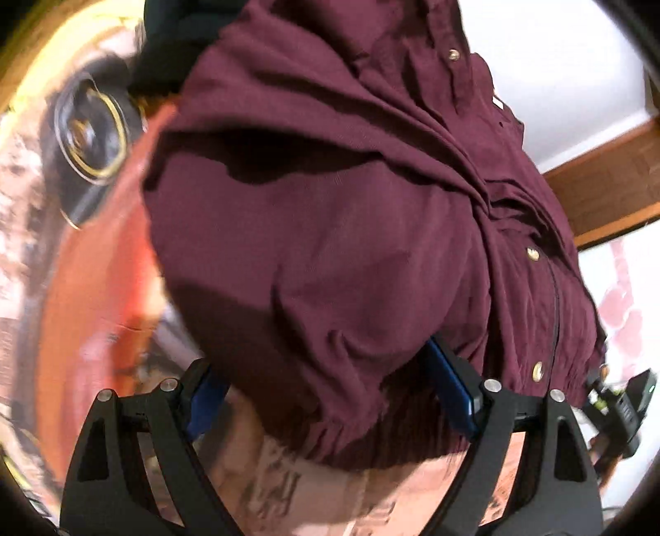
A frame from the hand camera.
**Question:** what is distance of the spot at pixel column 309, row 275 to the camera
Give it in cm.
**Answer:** approx. 8.4 cm

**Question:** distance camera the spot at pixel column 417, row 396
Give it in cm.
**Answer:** approx. 9.4 cm

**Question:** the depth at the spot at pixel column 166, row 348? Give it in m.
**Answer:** approx. 0.115 m

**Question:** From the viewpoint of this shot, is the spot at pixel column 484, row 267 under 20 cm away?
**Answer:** yes

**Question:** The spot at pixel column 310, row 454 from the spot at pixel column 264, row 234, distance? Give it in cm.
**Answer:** approx. 9.6 cm

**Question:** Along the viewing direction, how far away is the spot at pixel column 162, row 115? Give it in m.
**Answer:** approx. 0.141 m

